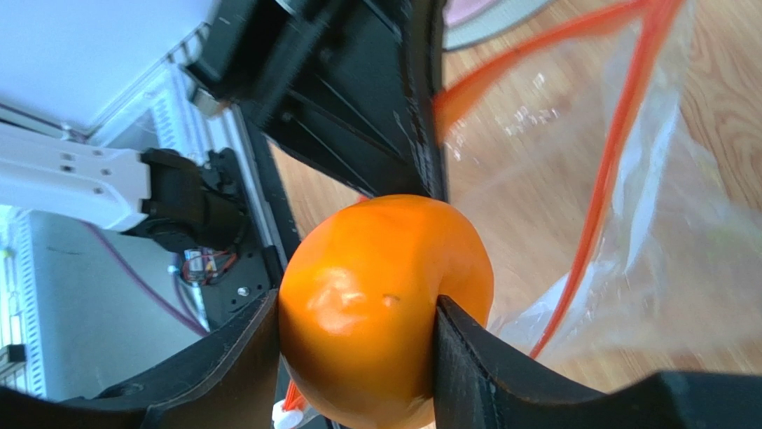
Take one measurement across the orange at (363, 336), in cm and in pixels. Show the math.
Actual size: about 7.4 cm
Edge pixels: (321, 413), (438, 200)
Size in the image = sqrt((438 - 321)^2 + (413 - 200)^2) = 243 px
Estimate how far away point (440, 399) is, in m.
0.110
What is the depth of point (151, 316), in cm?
59.5
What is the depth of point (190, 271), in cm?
56.5
